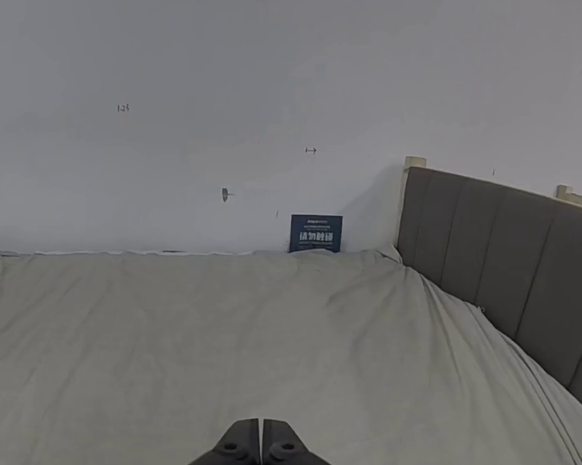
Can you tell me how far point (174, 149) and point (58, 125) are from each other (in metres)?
0.415

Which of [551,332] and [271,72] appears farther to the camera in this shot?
[271,72]

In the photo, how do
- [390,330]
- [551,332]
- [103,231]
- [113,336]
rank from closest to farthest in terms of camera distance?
[551,332] < [113,336] < [390,330] < [103,231]

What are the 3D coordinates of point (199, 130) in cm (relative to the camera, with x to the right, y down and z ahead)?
(-28.4, -32.5, 108.7)

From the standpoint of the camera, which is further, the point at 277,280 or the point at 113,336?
the point at 277,280

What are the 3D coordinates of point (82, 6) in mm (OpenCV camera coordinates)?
(-665, -768, 909)

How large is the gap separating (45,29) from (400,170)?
1.322 m

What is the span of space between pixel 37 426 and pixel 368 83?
48.66 inches

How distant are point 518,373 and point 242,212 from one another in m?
0.918

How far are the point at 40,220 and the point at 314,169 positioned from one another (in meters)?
0.968

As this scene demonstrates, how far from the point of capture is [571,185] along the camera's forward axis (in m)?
1.353

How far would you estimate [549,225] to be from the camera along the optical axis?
20.59 inches

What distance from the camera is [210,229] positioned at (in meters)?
1.166

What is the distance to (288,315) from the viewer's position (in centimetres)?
69.7

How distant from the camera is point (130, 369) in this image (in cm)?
48.5

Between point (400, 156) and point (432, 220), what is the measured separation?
0.357 m

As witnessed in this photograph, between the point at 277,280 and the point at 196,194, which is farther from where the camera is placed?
the point at 196,194

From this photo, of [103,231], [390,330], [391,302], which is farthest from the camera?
[103,231]

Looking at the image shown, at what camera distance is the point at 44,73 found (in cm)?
94.2

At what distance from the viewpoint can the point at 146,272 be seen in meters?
0.898

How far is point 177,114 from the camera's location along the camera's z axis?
1063mm

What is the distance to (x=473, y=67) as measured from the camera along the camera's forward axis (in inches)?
45.89

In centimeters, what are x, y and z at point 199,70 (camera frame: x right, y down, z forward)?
(-27.8, -51.6, 103.9)
